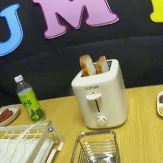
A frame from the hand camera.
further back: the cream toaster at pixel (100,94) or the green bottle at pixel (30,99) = The green bottle
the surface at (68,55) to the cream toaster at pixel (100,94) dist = 41.0 cm
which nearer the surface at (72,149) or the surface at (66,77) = The surface at (72,149)
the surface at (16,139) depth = 42.5 cm
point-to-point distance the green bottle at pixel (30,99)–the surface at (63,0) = 51.8 cm
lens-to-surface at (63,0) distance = 59.9 cm
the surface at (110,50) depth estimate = 66.5 cm
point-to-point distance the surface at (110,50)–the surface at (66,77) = 25.9 cm
